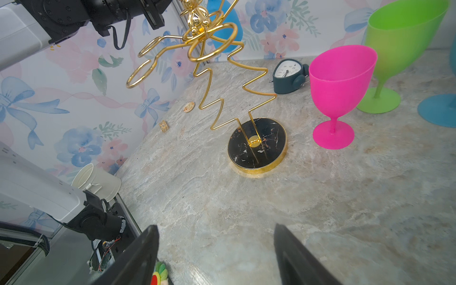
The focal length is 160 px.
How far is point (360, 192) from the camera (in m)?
0.280
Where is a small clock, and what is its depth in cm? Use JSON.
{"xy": [290, 74], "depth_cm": 45.4}
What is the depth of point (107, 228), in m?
0.432
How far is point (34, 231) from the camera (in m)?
0.581
